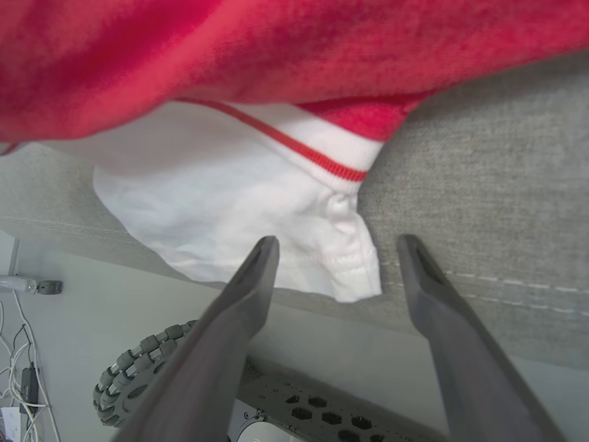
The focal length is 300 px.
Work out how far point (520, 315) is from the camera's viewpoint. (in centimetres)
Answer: Somewhere near 7.7 centimetres.
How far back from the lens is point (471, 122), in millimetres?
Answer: I'd say 73 millimetres.
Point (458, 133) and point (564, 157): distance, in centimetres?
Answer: My estimate is 2.4 centimetres.
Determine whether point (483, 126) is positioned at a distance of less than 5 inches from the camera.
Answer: Yes
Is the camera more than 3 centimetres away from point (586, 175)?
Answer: Yes
